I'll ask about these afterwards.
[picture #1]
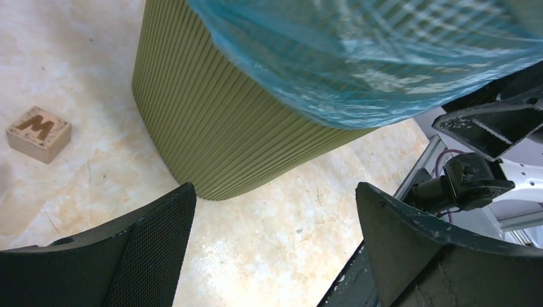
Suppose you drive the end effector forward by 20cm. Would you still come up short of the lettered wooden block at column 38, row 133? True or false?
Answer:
False.
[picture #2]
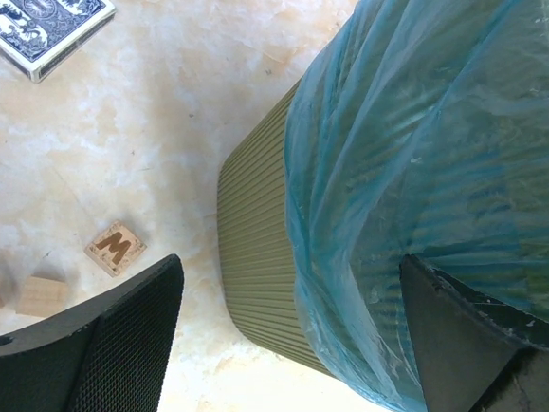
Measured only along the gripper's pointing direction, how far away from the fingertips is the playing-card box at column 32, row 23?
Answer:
~21.8cm.
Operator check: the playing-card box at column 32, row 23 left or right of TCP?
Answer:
Left.
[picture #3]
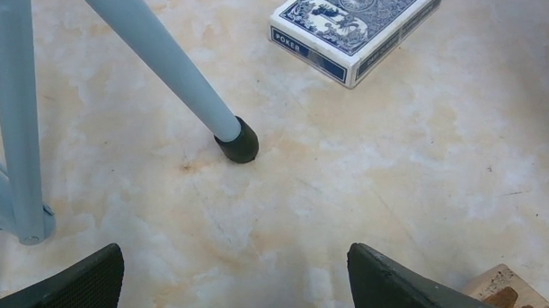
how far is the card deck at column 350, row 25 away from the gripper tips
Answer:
~15.9cm.
